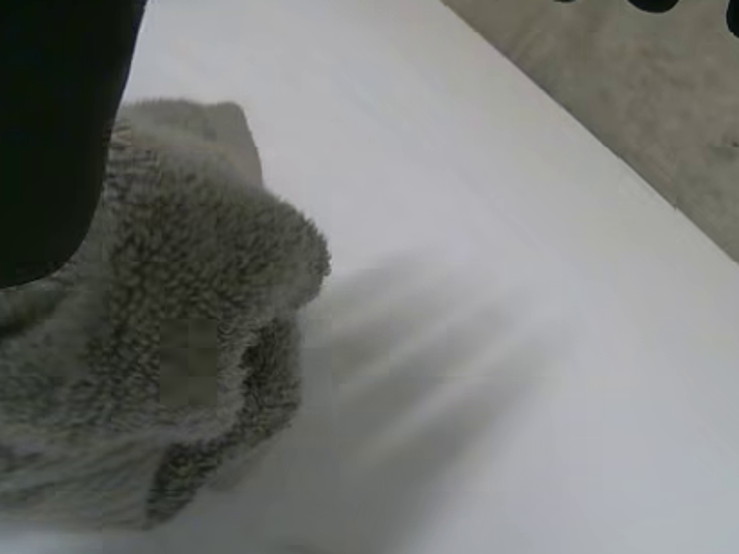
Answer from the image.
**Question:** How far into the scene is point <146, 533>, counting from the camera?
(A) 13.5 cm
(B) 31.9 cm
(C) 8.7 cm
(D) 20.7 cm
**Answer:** D

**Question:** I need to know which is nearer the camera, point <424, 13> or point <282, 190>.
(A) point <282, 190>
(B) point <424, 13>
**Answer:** A

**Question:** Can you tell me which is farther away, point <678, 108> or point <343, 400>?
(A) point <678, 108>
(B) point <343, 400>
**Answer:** A

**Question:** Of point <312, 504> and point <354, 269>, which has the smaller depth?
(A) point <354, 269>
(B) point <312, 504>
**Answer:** B

